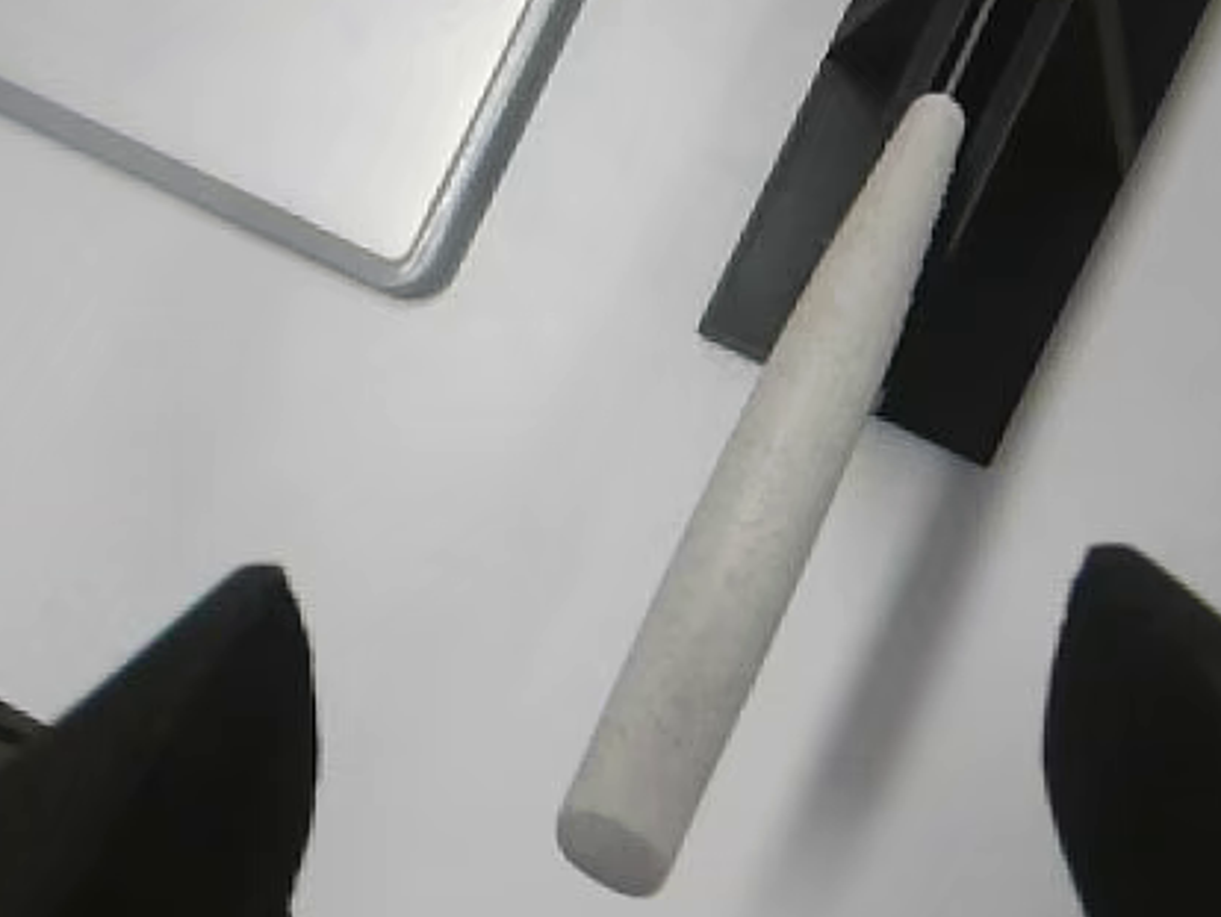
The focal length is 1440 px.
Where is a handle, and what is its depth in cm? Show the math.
Position in the image: (735, 573)
Edges: (597, 879), (945, 98)
Span in the image = √((945 - 597)² + (879 - 98)²) = 855 px
Real span ≈ 12.8 cm
Distance = focal length × real span / span in the image = 1440 × 12.8 / 855 = 21.6 cm
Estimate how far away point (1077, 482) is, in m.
0.348
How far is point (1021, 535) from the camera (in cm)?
34.9
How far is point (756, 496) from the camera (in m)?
0.212
